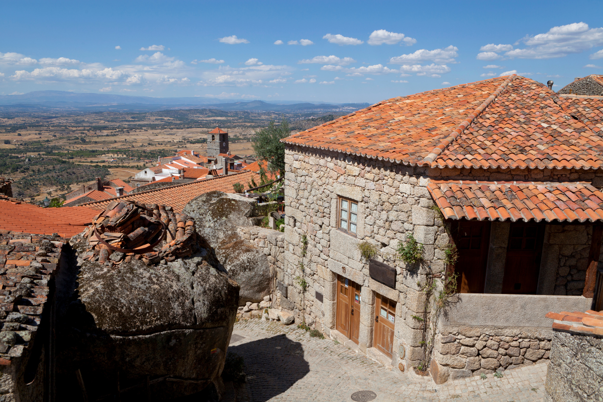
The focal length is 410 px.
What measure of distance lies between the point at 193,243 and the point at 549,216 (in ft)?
21.3

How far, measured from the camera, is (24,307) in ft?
14.7

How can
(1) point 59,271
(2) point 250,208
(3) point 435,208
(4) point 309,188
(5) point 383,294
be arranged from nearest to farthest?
1. (1) point 59,271
2. (3) point 435,208
3. (5) point 383,294
4. (4) point 309,188
5. (2) point 250,208

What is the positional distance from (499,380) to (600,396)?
3749 millimetres

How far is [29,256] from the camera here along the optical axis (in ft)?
18.6

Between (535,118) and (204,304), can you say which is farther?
(535,118)

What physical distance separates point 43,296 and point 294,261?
28.6 feet

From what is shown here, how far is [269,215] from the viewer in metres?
15.9

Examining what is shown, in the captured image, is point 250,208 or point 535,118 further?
point 250,208

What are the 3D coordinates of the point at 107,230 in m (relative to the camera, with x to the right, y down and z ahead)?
(-3.37, 0.52, 7.19)

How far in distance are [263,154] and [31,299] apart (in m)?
19.7

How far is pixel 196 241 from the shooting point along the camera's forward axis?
8109 mm

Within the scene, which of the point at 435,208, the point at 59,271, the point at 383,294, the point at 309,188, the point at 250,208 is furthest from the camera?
the point at 250,208

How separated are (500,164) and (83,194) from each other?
38.9 metres

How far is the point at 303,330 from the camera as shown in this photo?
12758 millimetres

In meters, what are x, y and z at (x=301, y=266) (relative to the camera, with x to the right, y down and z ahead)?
(-0.01, 2.01, 12.64)

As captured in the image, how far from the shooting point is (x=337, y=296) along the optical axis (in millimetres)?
11539

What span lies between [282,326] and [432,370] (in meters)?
5.64

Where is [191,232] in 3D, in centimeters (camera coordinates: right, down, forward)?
(-211, 61, 790)

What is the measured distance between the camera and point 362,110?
1321 cm

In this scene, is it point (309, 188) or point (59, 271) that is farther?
point (309, 188)

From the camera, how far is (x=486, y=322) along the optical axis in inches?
324

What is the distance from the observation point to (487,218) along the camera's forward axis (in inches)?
289
